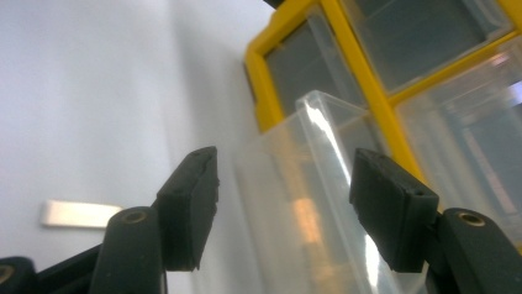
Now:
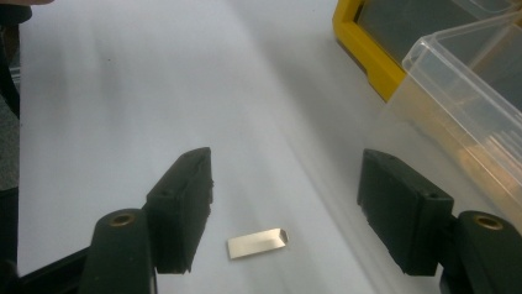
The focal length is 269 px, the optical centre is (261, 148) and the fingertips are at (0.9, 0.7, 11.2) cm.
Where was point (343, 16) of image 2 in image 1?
[257, 48]
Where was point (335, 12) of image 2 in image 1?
[252, 41]
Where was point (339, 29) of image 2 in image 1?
[250, 56]
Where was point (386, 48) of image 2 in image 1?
[278, 92]
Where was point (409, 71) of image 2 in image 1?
[288, 117]
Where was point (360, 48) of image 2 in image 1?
[260, 81]
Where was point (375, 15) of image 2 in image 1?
[280, 63]
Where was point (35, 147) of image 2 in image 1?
out of view
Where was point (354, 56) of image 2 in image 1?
[252, 85]
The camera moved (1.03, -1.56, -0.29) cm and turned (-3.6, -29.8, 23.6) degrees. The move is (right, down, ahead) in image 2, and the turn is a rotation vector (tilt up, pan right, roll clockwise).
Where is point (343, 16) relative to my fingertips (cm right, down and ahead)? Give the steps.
In image 1: (257, 48)
Lens distortion: small
With the camera's turn undone = (257, 48) rotated by (3.6, 29.8, -23.6) degrees = (355, -2)
Disparity in y = -2 - 16 = -18 px
Pixels from centre = -2 - 148 = -150 px
Depth = (focal length × move down - pixels from centre × move ahead) / disparity = (269 × (-1.56) - (-150) × (-0.29)) / (-18) = (-419.64 - 43.5) / (-18) = -463.14 / (-18) = 25.7 cm
Right of the camera = (x - centre x) × depth / focal length = (343 - 261) × 25.7 / 269 = 7.8 cm
Down from the camera = (y - centre y) × depth / focal length = (16 - 148) × 25.7 / 269 = -12.6 cm
Offset = (right, down, depth) - fingertips = (7.8, -12.6, 25.7) - (0.9, 0.7, 11.2) = (6.9, -13.3, 14.5) cm
Would closing now pinch that exact spot? no
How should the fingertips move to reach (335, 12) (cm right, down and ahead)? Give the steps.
In image 1: (252, 41)
Lens distortion: small
With the camera's turn undone = (252, 41) rotated by (3.6, 29.8, -23.6) degrees = (346, -5)
Disparity in y = -5 - 12 = -17 px
Pixels from centre = -5 - 148 = -153 px
Depth = (focal length × move down - pixels from centre × move ahead) / disparity = (269 × (-1.56) - (-153) × (-0.29)) / (-17) = (-419.64 - 44.37) / (-17) = -464.01 / (-17) = 27.3 cm
Right of the camera = (x - centre x) × depth / focal length = (335 - 261) × 27.3 / 269 = 7.5 cm
Down from the camera = (y - centre y) × depth / focal length = (12 - 148) × 27.3 / 269 = -13.8 cm
Offset = (right, down, depth) - fingertips = (7.5, -13.8, 27.3) - (0.9, 0.7, 11.2) = (6.6, -14.5, 16.1) cm
Would closing now pinch that exact spot? no
